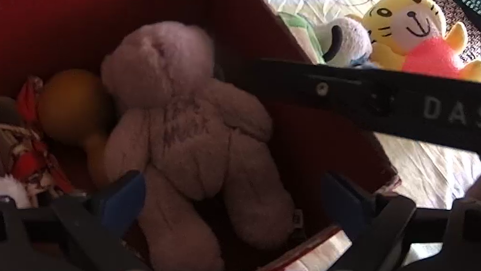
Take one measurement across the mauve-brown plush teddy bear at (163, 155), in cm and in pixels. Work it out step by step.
Actual span ≈ 9.8 cm
Edges: (107, 178), (269, 114)
Span in the image = √((269 − 107)² + (178 − 114)²) = 174 px
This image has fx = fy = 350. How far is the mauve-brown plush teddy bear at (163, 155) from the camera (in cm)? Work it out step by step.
Depth = focal length × actual span ÷ span in the image = 350 × 9.8 ÷ 174 = 19.7 cm
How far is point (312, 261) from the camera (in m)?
0.246
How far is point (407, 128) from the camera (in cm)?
8.6
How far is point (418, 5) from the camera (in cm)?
40.0
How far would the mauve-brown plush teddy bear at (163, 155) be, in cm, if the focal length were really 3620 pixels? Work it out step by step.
Depth = focal length × actual span ÷ span in the image = 3620 × 9.8 ÷ 174 = 203.9 cm
